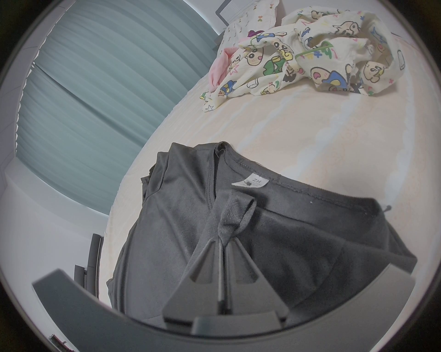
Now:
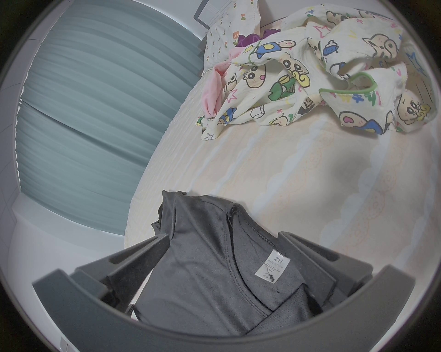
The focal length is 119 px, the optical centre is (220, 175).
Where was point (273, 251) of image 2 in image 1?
[252, 174]
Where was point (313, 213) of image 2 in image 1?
[289, 142]
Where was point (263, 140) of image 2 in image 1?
[254, 103]
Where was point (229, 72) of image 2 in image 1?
[236, 54]
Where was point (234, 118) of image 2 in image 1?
[233, 89]
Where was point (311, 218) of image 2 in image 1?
[288, 145]
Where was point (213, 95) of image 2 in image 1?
[218, 70]
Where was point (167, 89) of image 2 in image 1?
[177, 75]
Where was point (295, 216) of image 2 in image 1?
[273, 146]
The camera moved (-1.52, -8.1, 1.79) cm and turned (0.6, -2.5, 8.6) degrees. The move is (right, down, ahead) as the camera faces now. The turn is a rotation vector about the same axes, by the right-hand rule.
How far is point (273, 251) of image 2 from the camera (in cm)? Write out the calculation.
Match in image 1: (252, 174)
Lens distortion: too large to triangulate
Depth by eye ≈ 10.0 cm
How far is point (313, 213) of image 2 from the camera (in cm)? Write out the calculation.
Match in image 1: (289, 142)
Lens distortion: too large to triangulate
Depth by eye ≈ 9.2 cm
